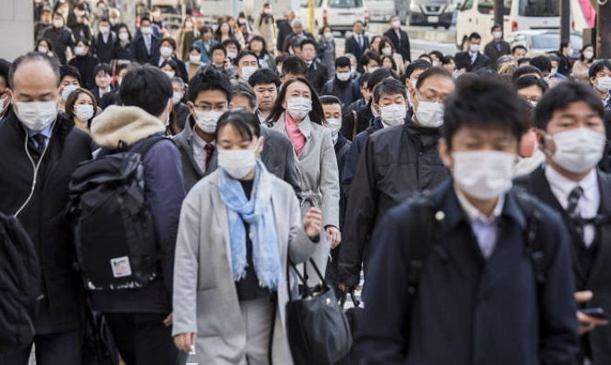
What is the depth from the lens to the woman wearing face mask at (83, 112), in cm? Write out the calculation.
Edge pixels: (90, 91), (75, 126)
Physical size across the line of sight ≈ 32.4 cm
Size in pixels = sqrt((90 - 75)^2 + (126 - 91)^2) = 38 px
Focal length ≈ 1330 px
Distance = focal length * physical size / size in pixels = 1330 * 32.4 / 38 = 1134.0 cm
